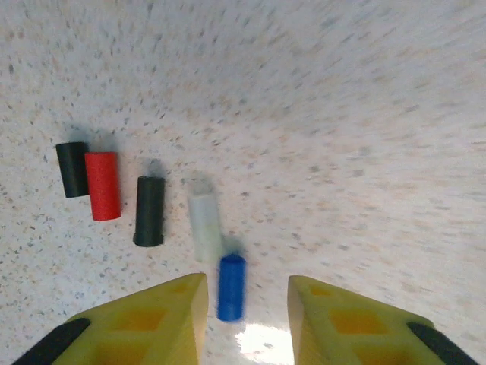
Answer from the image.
**Measure the blue cap near (231, 265) for me, longest side.**
36 mm

**the blue cap near (231, 265), width**
14 mm

